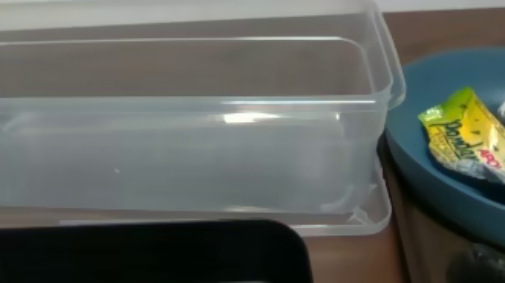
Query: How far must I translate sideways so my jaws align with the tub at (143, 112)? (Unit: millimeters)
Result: 43 millimeters to the left, approximately.
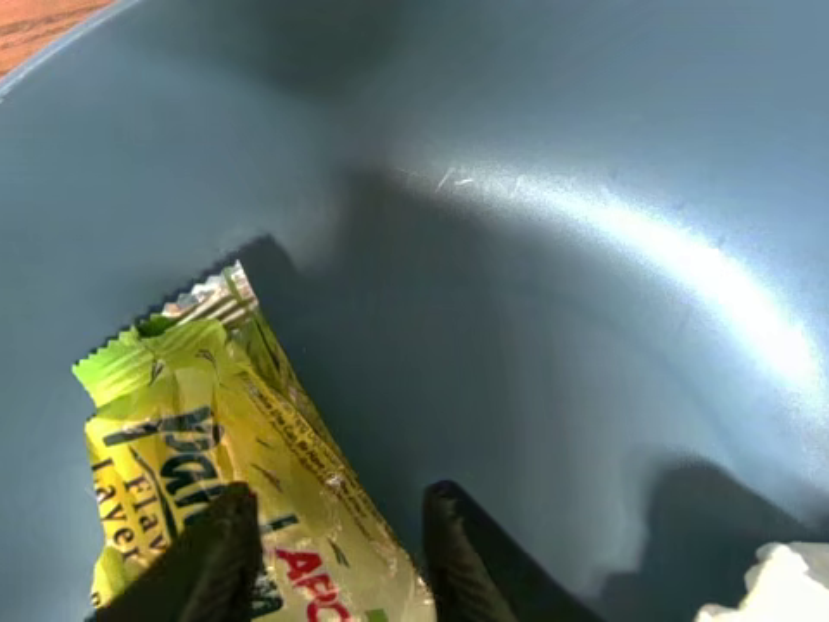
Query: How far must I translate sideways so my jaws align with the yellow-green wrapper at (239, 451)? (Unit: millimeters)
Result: 15 millimeters to the left, approximately.
